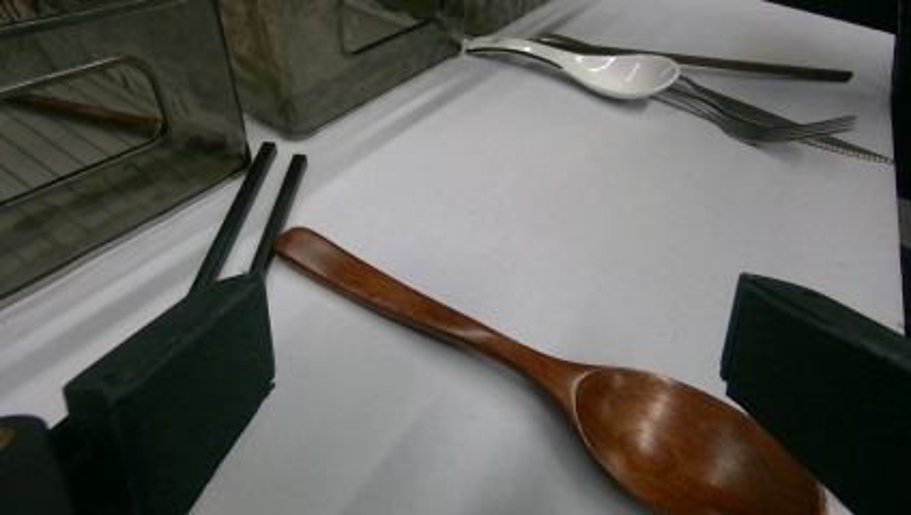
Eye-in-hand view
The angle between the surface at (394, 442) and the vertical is 90 degrees.
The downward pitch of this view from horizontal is 47 degrees.
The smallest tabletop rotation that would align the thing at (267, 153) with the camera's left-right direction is 88 degrees.
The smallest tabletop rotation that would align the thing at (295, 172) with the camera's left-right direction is 90 degrees.
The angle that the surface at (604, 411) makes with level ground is 14 degrees.
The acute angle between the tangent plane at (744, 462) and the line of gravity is 77 degrees.
